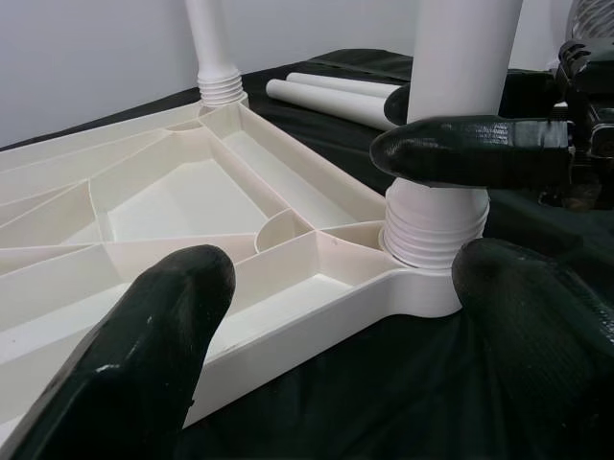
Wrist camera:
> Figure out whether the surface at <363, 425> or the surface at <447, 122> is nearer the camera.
surface at <447, 122>
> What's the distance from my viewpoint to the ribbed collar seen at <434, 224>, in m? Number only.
0.163
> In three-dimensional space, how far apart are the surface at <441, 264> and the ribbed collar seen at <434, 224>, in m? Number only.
0.020
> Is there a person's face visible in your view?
No, there is no face in view.
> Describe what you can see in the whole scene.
A white plastic panel with raised ribs lies on a dark cloth, with white tubes standing in ribbed collars at its corners. Black robotic fingers are around the nearer tube and in the foreground, and two more white tubes lie on the cloth behind. A plain pale wall is in the background.
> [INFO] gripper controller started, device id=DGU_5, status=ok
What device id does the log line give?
DGU_5
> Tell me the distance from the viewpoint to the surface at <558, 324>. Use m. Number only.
0.064
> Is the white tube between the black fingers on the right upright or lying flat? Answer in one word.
Upright
